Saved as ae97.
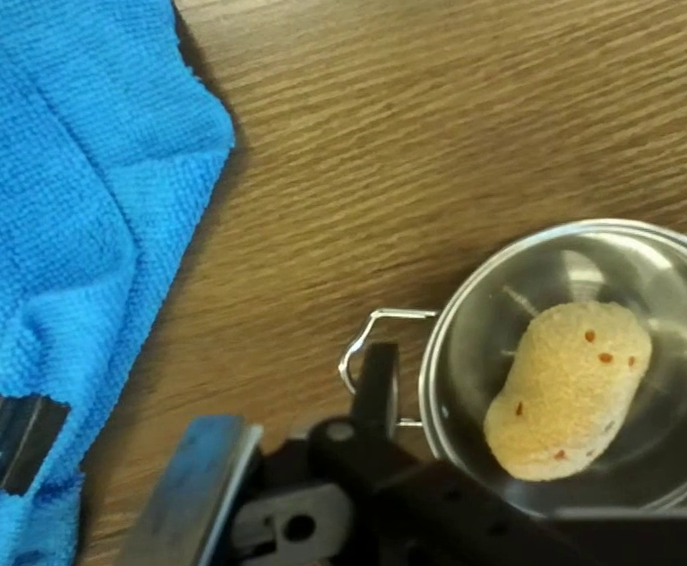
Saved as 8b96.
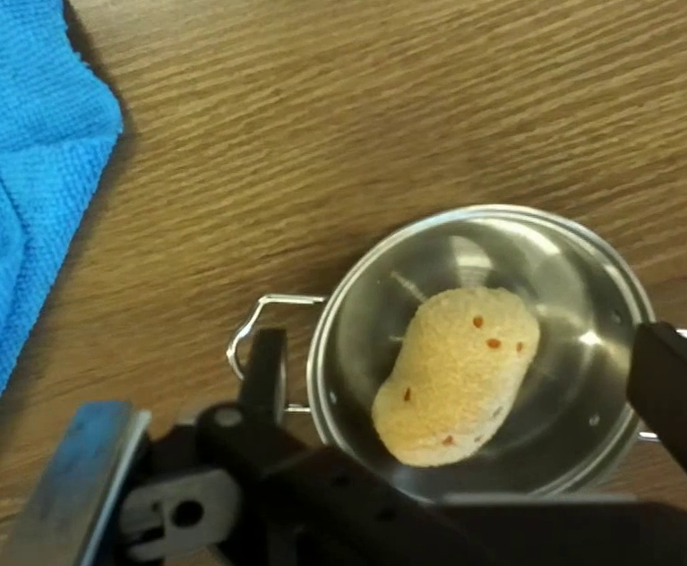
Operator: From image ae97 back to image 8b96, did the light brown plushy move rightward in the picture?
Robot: no
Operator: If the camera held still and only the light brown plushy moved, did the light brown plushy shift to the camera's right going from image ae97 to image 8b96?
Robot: no
